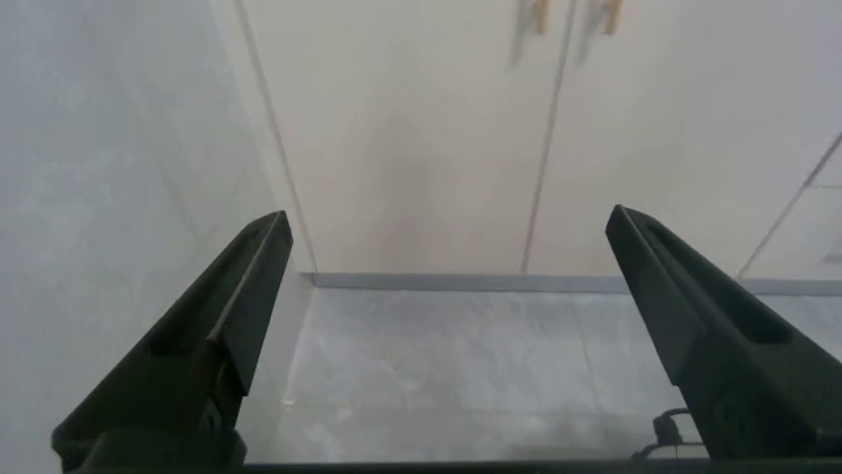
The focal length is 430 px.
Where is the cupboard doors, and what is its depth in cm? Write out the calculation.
Location: (421, 119)
Opposite edges: (283, 136), (545, 136)
Span in the image = 545 - 283 = 262 px
Real span ≈ 36.3 cm
Distance from the camera = focal length · real span / span in the image = 430 · 36.3 / 262 = 59.6 cm
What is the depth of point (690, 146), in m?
0.595
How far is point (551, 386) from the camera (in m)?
0.744
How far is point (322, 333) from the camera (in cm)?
82.4
